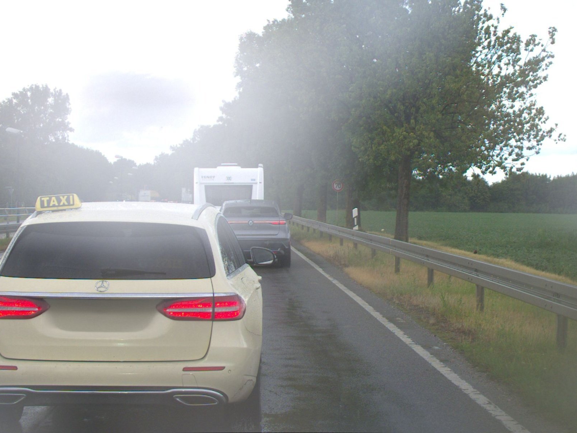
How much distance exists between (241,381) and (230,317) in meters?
0.37

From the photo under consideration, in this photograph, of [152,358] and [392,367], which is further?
[392,367]

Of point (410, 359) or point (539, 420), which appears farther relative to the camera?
point (410, 359)

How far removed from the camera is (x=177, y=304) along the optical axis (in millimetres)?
6997

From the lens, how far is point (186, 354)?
275 inches

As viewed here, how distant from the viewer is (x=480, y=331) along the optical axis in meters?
13.7

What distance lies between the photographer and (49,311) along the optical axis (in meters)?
7.03

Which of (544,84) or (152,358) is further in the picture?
(544,84)

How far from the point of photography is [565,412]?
8531 millimetres

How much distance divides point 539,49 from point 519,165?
4328mm

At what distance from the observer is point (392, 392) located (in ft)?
32.3

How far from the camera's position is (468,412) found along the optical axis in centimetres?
899

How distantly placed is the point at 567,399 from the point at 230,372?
310cm

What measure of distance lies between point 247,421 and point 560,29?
39612 mm

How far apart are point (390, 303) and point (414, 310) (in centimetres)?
117

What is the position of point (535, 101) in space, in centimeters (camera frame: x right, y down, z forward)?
(913, -423, 4581)

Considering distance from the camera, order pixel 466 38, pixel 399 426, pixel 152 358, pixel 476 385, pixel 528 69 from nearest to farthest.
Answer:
pixel 152 358 < pixel 399 426 < pixel 476 385 < pixel 466 38 < pixel 528 69

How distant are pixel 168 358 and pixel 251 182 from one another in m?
32.9

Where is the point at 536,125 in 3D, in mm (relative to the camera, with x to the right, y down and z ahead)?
(8707, -3192, 43466)

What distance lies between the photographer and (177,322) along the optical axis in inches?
276

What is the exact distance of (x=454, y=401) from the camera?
9302 millimetres

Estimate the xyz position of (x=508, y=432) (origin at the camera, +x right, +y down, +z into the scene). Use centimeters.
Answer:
(143, 140, 807)

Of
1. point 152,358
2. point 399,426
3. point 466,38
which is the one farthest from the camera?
point 466,38
